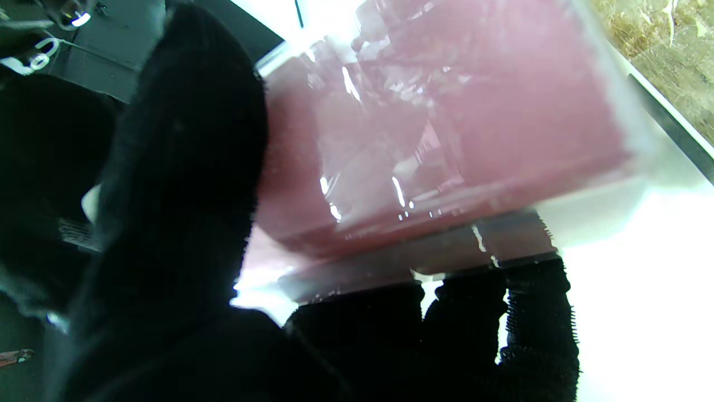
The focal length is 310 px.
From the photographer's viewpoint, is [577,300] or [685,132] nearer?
[685,132]

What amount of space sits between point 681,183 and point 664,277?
0.135 m

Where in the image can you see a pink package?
(446, 139)

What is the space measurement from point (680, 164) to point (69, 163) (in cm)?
66.5

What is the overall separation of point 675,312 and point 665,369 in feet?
0.249

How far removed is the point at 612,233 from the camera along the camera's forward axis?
1.527ft

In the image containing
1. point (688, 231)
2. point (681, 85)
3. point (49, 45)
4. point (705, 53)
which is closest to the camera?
point (49, 45)

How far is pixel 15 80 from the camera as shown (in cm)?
13.9

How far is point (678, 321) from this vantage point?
0.397 metres

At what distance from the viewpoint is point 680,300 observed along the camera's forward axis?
0.400 metres

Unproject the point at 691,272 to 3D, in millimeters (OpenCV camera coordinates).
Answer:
(443, 90, 399)

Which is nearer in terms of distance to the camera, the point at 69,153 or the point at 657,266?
the point at 69,153

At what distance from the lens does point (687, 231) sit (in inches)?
16.17

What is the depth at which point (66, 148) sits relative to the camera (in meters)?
0.146

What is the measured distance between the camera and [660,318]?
1.341ft

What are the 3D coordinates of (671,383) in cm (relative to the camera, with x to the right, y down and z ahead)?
(40.3, 23.2, 38.6)

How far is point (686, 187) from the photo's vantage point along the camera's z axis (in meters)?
0.421

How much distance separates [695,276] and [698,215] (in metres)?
0.084
